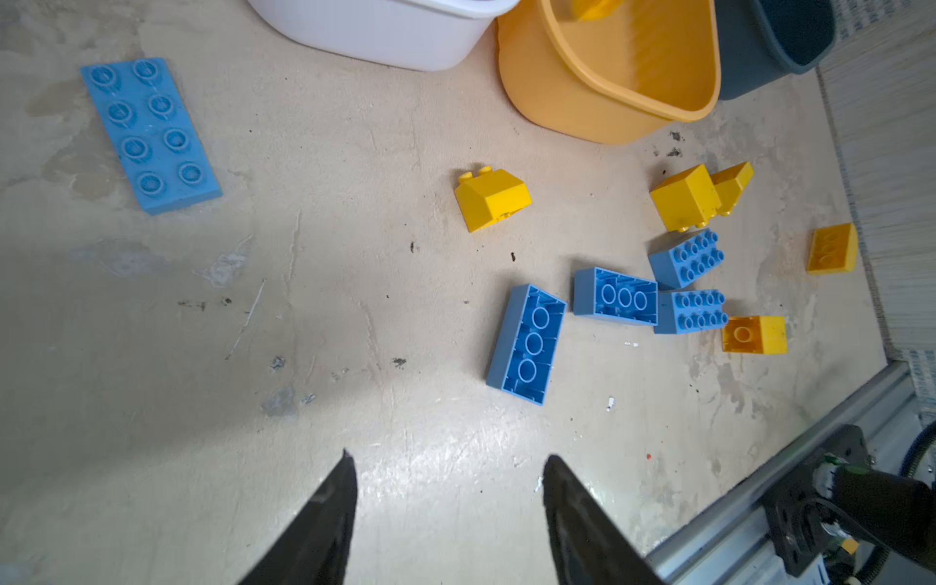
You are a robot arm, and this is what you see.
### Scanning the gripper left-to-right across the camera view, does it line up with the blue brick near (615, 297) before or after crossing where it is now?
after

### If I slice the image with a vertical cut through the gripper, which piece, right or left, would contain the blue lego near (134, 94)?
left

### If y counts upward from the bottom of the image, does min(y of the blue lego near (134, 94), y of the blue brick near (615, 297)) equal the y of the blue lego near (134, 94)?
no

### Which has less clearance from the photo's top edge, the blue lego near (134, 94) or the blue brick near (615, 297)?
the blue lego

